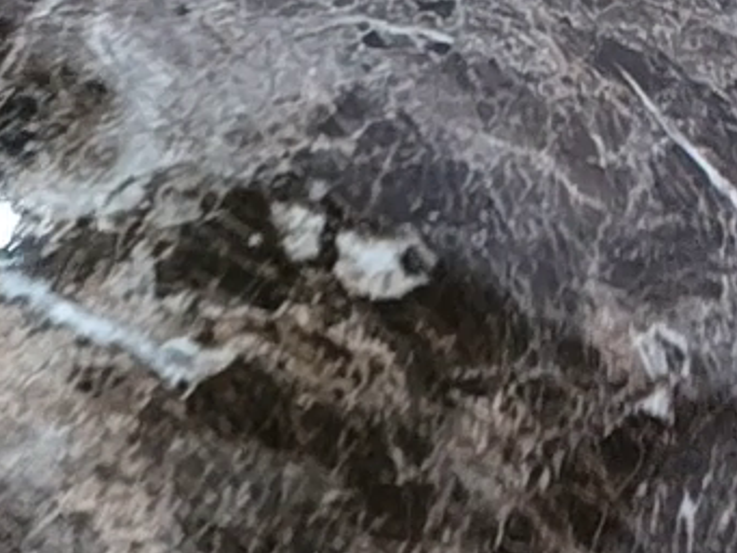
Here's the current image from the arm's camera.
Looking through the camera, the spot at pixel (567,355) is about 12.7 cm away.
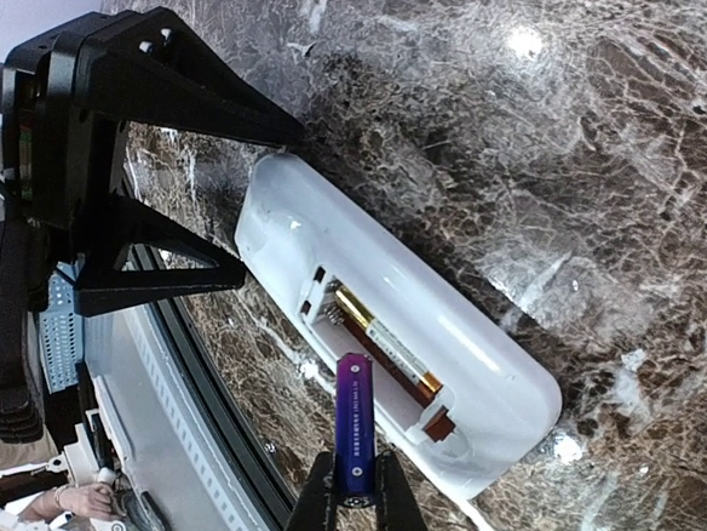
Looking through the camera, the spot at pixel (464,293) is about 11.5 cm away.
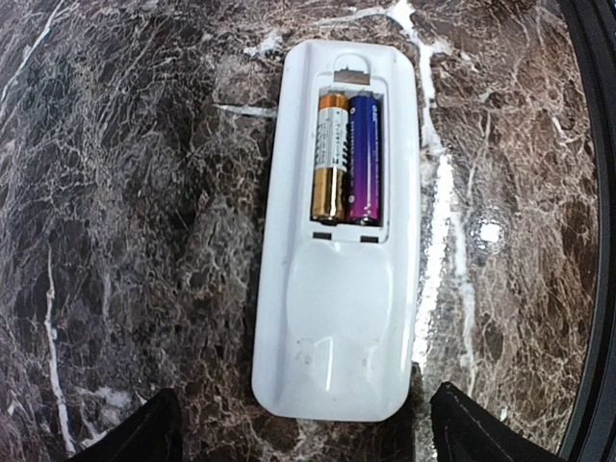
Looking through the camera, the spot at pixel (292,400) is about 8.8 cm away.
